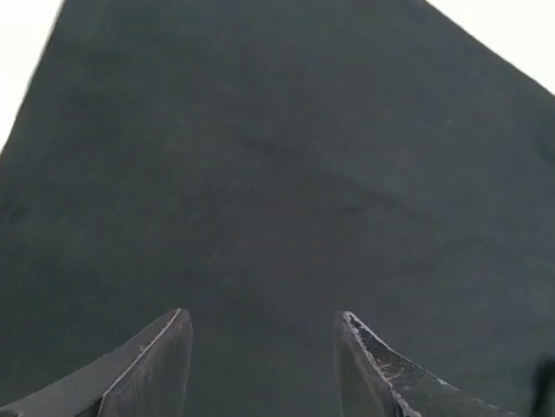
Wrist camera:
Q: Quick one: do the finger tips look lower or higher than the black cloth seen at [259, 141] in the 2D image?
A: lower
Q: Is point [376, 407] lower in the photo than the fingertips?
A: yes
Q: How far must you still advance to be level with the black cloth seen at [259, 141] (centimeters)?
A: 14.4
